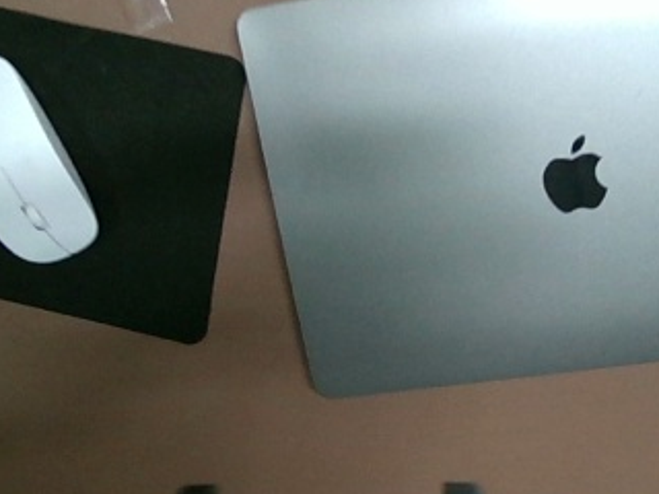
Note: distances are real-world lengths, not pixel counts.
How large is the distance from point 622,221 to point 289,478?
9.38 inches

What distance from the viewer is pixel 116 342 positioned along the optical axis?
18.20 inches

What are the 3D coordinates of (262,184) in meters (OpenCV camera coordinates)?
(-0.035, -0.033, 0.422)

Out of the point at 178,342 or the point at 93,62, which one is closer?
the point at 93,62

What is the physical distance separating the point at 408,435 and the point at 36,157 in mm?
249

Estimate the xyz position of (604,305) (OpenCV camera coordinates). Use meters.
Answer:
(0.142, 0.030, 0.405)

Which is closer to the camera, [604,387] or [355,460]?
[604,387]

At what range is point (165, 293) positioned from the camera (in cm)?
44.8

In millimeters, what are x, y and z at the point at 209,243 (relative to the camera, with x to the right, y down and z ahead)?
(-64, -2, 436)

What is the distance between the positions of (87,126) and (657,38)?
0.292 meters

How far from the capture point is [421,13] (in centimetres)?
38.0

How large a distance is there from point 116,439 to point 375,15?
0.938ft

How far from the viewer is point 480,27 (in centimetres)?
37.7

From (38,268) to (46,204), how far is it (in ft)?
0.164

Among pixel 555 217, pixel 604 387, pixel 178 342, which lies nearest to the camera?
pixel 555 217

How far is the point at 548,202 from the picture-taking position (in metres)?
0.395

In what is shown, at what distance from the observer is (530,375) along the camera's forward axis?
0.423 metres

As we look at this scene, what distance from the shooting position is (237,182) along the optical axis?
0.424 m

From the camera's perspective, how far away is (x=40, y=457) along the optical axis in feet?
1.614

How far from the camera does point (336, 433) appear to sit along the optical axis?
1.498ft

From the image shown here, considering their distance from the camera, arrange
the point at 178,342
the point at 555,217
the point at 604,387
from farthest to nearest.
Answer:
the point at 178,342 → the point at 604,387 → the point at 555,217

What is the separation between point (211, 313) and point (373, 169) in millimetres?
124
